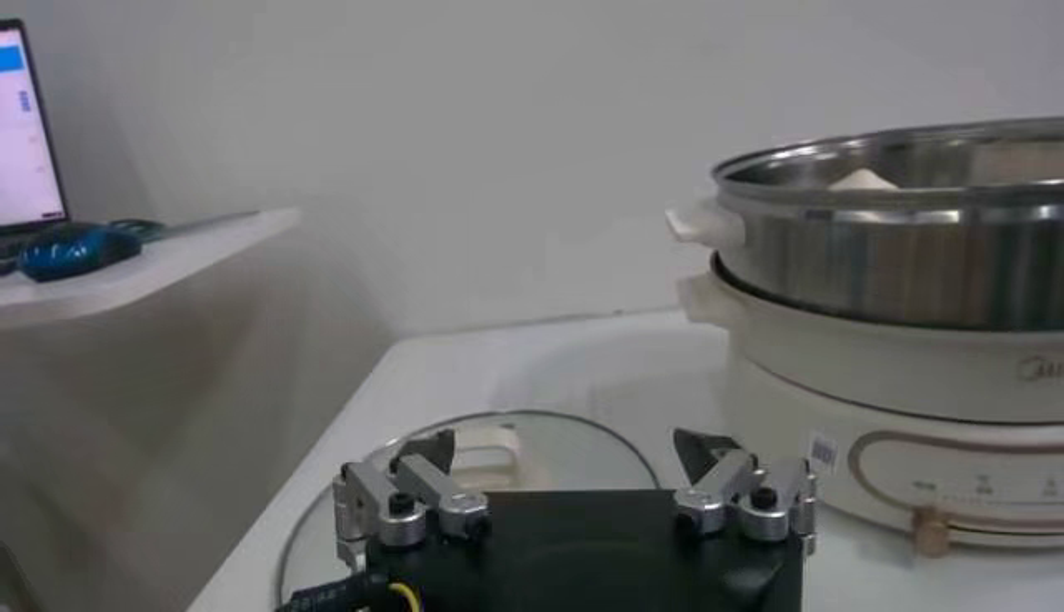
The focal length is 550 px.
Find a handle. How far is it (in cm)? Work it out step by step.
Pixel: (704, 223)
Edges: (669, 223), (743, 223)
Size in the image = 743 - 669 = 74 px
Actual size: about 5.3 cm
Distance from the camera = focal length * actual size / size in the image = 550 * 5.3 / 74 = 39.4 cm
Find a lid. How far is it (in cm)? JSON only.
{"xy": [559, 444], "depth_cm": 48.3}
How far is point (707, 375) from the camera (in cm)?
57.2
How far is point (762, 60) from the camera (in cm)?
63.3
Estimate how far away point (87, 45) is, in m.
0.675
